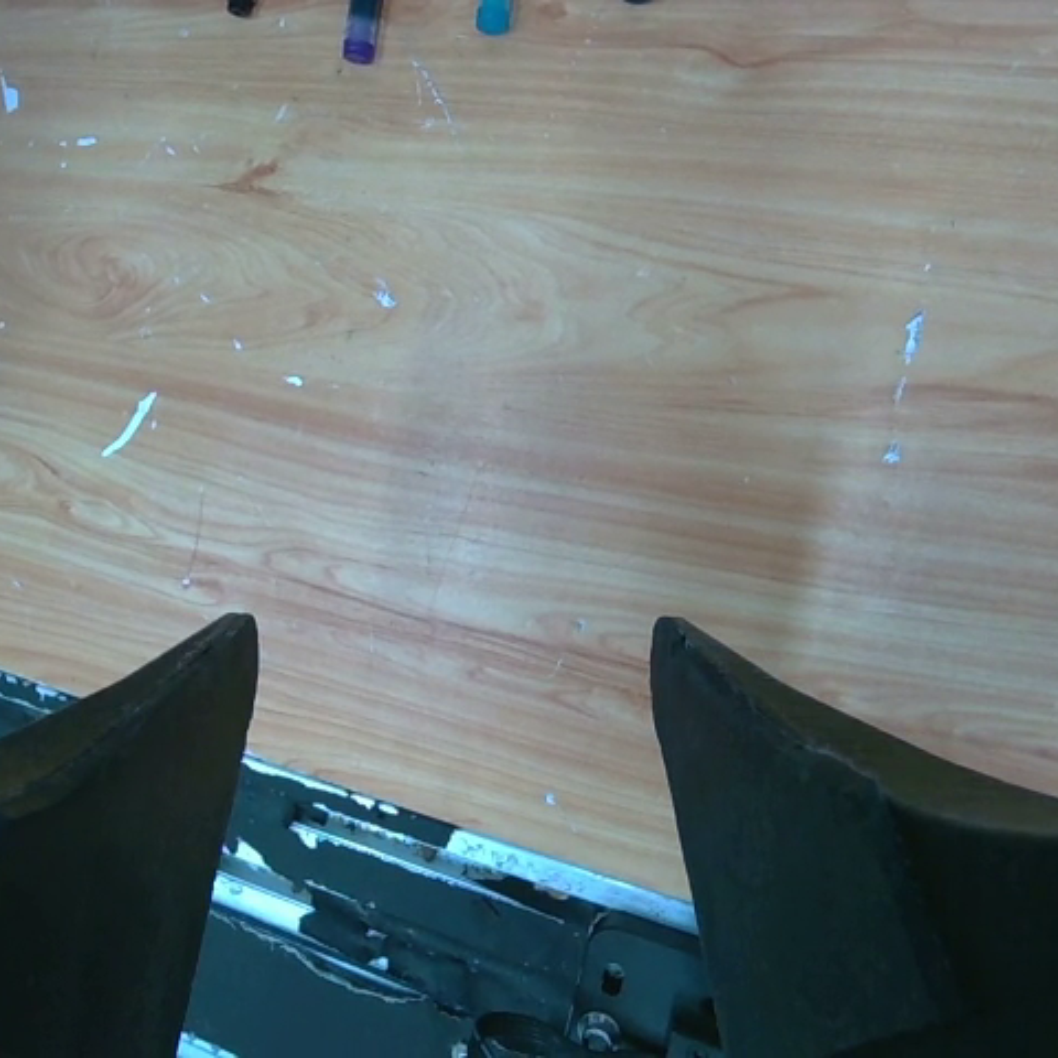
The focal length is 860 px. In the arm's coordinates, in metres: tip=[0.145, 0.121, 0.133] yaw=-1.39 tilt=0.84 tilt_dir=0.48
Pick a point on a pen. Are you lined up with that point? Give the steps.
Pen: at (364, 49)
Spot straight below the gripper: (565, 558)
Offset right in the image ≈ -0.065 m
Offset up in the image ≈ 0.162 m
Image right, in the arm's axes = (cos(yaw), sin(yaw)) = (cos(-1.39), sin(-1.39)) = (0.180, -0.984)
Image up, in the arm's axes = (-sin(yaw), cos(yaw)) = (0.984, 0.180)
Move = offset right · image right + offset up · image up = -0.065 · (0.180, -0.984) + 0.162 · (0.984, 0.180) = (0.148, 0.093) m
New position = tip + move = (0.145, 0.121) + (0.148, 0.093) = (0.293, 0.214) m
Distance to move = √(0.148² + 0.093²) = 0.175 m
Lined up (within 0.02 m)? 0.175 ≥ 0.02, so no
